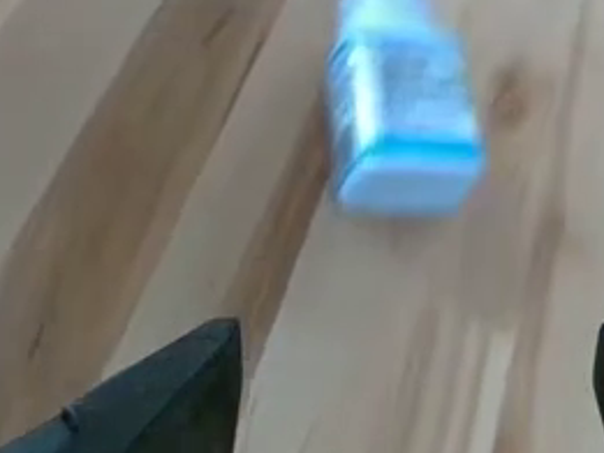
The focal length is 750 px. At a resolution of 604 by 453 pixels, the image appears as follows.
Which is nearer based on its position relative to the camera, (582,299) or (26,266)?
(26,266)

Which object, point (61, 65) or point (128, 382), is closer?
point (128, 382)

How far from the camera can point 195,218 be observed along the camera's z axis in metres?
0.266

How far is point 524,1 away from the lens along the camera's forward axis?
0.358m

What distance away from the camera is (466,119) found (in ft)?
0.876

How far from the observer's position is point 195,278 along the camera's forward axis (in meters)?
0.257

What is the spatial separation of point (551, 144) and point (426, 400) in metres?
0.135

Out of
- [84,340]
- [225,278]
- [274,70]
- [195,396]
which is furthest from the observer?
[274,70]

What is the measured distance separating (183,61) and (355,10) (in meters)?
0.069

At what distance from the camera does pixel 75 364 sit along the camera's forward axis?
235mm

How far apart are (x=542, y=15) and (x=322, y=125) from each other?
141 mm

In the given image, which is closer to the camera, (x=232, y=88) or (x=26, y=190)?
(x=26, y=190)

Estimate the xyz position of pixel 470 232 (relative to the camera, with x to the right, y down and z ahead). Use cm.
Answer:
(6.7, 0.2, 29.2)

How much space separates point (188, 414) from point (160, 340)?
16.7cm

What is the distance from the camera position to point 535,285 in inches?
11.37

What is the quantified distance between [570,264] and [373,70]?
114mm

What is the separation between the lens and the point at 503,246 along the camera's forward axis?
293mm

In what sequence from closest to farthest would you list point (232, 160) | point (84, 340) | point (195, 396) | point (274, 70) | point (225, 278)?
point (195, 396), point (84, 340), point (225, 278), point (232, 160), point (274, 70)

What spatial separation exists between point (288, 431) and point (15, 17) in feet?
0.589

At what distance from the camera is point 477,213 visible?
0.297m

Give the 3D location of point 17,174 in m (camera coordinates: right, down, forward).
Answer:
(-0.094, -0.017, 0.258)

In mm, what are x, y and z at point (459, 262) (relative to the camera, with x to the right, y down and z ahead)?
(61, 14, 285)

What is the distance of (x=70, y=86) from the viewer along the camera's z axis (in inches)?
10.90
